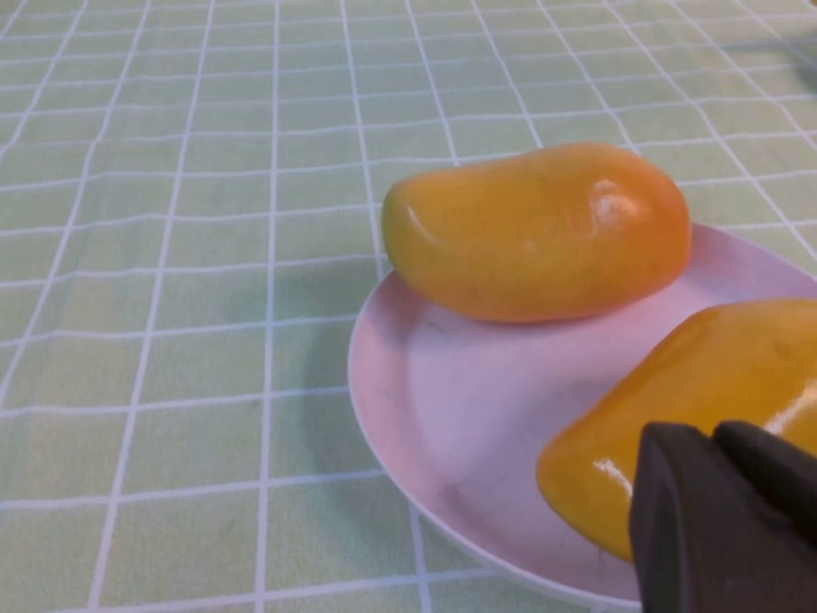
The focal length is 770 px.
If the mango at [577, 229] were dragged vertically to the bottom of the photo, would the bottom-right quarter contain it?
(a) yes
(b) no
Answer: (a)
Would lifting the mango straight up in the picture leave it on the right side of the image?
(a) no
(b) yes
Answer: (b)
